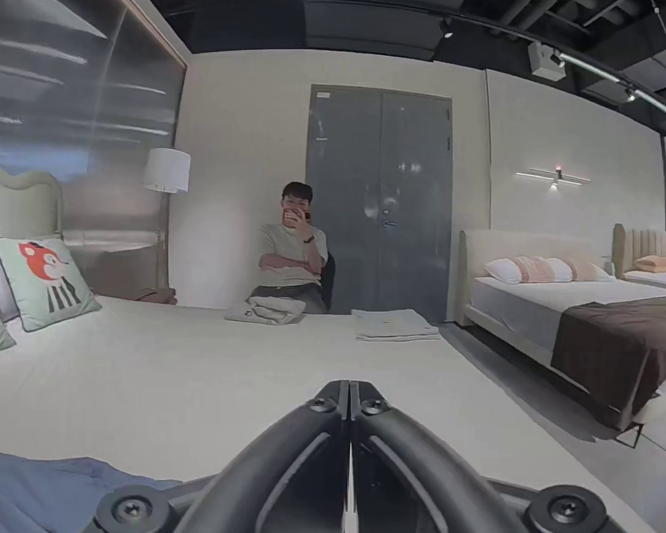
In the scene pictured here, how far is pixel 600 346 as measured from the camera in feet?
3.520

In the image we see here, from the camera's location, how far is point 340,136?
279.8 cm

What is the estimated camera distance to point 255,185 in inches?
111.12

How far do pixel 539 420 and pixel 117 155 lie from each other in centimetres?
317.7

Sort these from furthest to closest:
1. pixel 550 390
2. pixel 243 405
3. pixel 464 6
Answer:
pixel 464 6 → pixel 550 390 → pixel 243 405

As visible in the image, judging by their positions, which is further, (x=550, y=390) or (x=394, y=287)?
(x=394, y=287)

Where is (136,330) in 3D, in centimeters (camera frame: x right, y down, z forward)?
(-69.7, 23.1, 95.2)

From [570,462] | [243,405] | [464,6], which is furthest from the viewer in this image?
[464,6]

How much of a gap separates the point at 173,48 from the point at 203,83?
0.512 m

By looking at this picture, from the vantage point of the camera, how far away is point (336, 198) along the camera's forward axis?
2863 millimetres

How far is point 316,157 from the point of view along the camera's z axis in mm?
2818

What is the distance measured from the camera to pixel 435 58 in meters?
2.724

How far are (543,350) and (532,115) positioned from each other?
2734 mm

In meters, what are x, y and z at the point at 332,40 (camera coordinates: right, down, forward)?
(-0.047, -2.241, 2.553)

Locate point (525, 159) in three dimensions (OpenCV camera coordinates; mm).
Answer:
(2090, -1155, 2808)

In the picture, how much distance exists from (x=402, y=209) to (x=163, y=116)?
2510 millimetres

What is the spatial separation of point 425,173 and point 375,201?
1.905ft

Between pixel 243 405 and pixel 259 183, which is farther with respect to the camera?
pixel 259 183

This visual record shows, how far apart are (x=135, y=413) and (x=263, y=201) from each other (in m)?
2.521

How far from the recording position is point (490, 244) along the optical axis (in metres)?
2.706

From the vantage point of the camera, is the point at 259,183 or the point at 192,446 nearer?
the point at 192,446

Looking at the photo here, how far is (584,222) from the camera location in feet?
9.428

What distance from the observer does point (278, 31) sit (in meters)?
2.654
